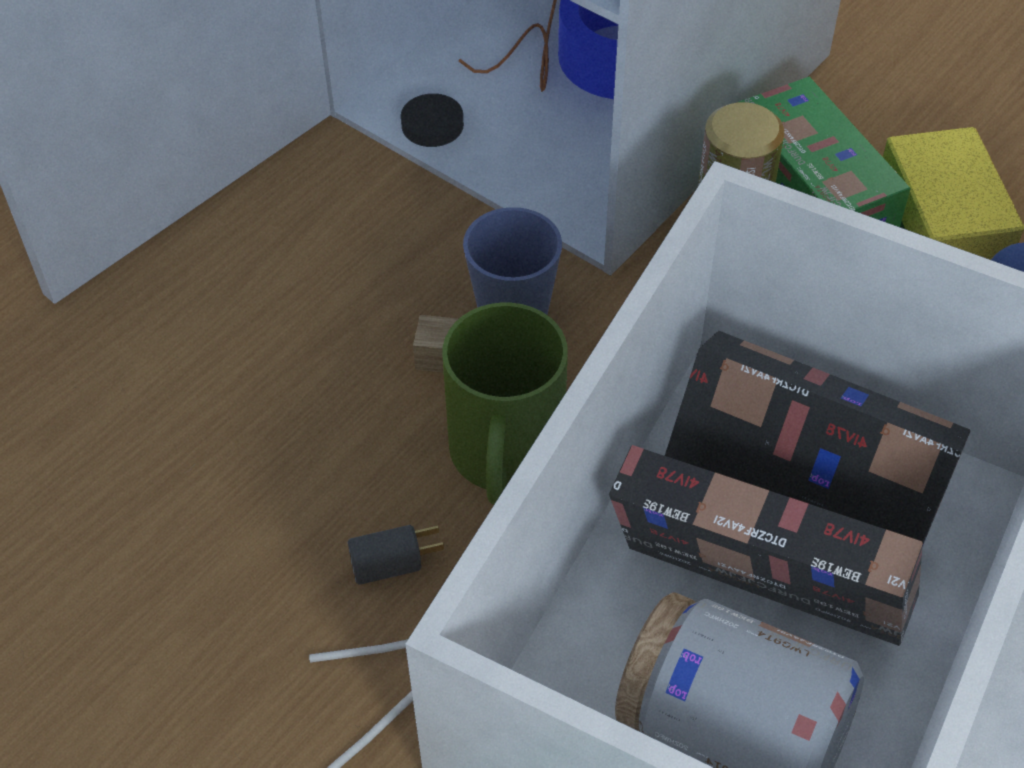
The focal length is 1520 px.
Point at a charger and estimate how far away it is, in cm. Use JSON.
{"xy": [389, 553], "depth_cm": 94.4}
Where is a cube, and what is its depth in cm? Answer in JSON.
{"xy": [430, 342], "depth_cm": 104.9}
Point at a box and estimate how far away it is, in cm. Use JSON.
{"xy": [814, 437], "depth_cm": 93.9}
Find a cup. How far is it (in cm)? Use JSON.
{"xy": [513, 255], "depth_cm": 108.0}
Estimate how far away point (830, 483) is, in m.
0.94
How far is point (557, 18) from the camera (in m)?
1.29
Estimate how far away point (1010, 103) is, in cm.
122.9
